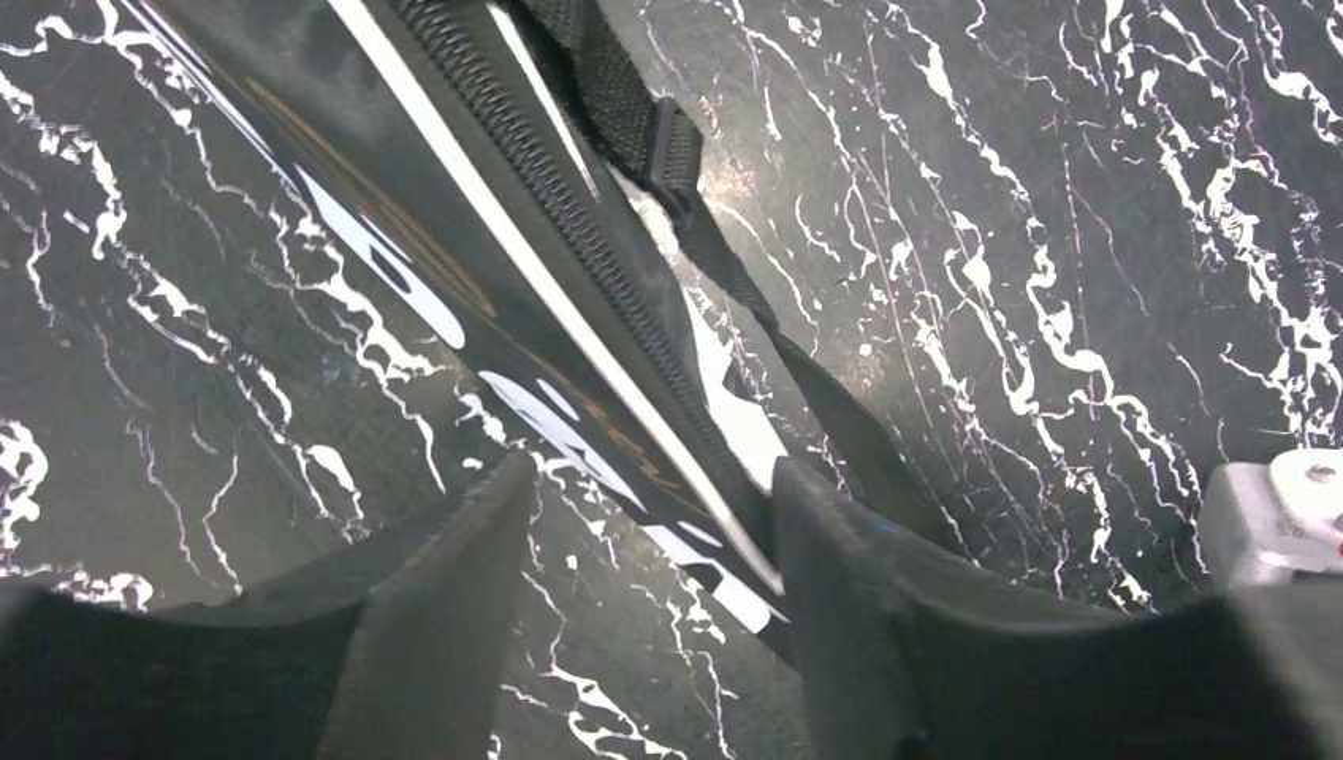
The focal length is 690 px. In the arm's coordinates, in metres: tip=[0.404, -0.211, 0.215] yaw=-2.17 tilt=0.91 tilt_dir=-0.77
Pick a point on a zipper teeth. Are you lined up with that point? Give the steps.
Zipper teeth: at (445, 40)
Where the gripper would land if lowered straight down: (574, 426)
Offset right in the image ≈ -0.036 m
Offset up in the image ≈ 0.056 m
Image right, in the arm's axes = (cos(yaw), sin(yaw)) = (cos(-2.17), sin(-2.17)) = (-0.564, -0.826)
Image up, in the arm's axes = (-sin(yaw), cos(yaw)) = (0.826, -0.564)
Move = offset right × image right + offset up × image up = -0.036 × (-0.564, -0.826) + 0.056 × (0.826, -0.564) = (0.067, -0.002) m
Goal = tip + move = (0.404, -0.211) + (0.067, -0.002) = (0.471, -0.213) m
Length of the move = √(0.067² + (-0.002)²) = 0.067 m
Lined up (within 0.02 m)? 0.067 ≥ 0.02, so no
